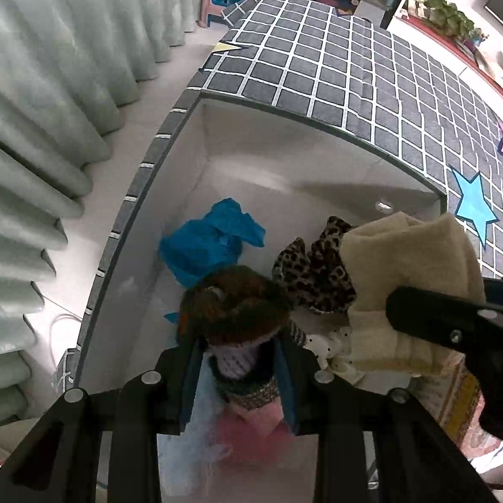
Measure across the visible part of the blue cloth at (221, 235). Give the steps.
Real span ≈ 7.5 cm
Opposite edges: (170, 269), (251, 217)
Span in the image = √((251 − 170)² + (269 − 217)²) = 96 px
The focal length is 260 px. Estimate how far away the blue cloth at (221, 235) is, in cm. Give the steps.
Depth = focal length × real span / span in the image = 260 × 7.5 / 96 = 20.3 cm
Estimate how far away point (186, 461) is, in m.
0.138
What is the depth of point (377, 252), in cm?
9.5
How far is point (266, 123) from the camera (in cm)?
16.8
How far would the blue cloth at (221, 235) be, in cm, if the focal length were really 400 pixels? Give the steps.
Depth = focal length × real span / span in the image = 400 × 7.5 / 96 = 31.2 cm
